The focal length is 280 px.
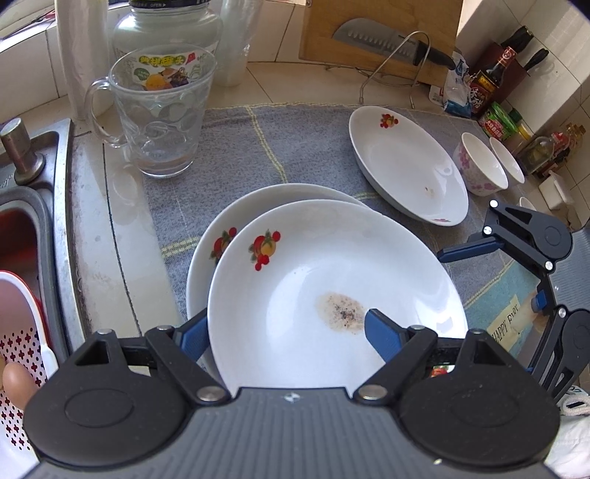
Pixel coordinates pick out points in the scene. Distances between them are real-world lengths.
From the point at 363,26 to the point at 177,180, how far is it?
1.026 ft

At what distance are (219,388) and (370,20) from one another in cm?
42.0

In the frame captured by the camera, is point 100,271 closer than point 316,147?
Yes

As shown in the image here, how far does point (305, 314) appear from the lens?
173 mm

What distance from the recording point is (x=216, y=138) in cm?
25.3

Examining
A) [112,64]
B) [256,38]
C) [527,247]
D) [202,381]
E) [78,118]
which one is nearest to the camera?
[202,381]

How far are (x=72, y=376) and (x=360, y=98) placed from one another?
44.4cm

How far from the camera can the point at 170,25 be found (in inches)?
6.57

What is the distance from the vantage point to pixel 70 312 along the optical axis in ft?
0.471

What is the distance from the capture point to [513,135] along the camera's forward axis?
1.756 ft

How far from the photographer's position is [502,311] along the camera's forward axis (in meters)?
0.285

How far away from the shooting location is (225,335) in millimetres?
130

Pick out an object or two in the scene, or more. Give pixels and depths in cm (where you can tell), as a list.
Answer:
- knife [390, 44]: 30.8 cm
- white plate [332, 279]: 19.0 cm
- glass mug [159, 118]
- jar [166, 26]
- sink [22, 206]

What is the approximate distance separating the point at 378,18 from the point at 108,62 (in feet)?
1.140

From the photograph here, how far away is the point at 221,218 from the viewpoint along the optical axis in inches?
6.83

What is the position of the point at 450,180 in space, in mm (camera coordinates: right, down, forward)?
(215, -90, 320)

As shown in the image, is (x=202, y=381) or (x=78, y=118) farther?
(x=78, y=118)

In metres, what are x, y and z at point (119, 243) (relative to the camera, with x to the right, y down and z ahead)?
(-0.134, -0.003, 0.184)
